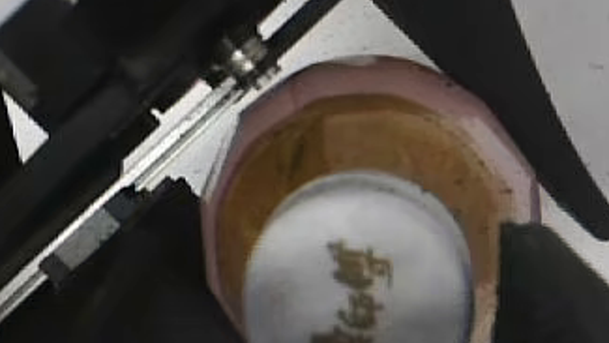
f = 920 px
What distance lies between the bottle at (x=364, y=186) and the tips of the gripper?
0.017 m
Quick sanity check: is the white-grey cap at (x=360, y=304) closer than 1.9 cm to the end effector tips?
yes
